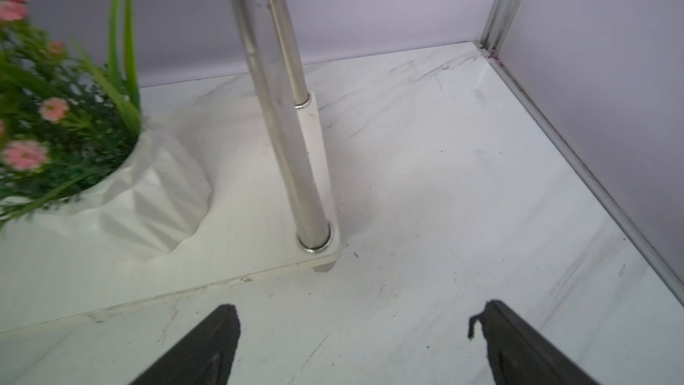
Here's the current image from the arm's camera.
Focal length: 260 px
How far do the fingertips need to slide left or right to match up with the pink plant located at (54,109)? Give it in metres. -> 0.141 metres left.
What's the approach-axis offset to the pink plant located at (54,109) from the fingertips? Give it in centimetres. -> 5.5 centimetres.
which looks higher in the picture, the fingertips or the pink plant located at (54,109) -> The pink plant located at (54,109).
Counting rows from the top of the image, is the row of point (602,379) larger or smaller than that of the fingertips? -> Larger.
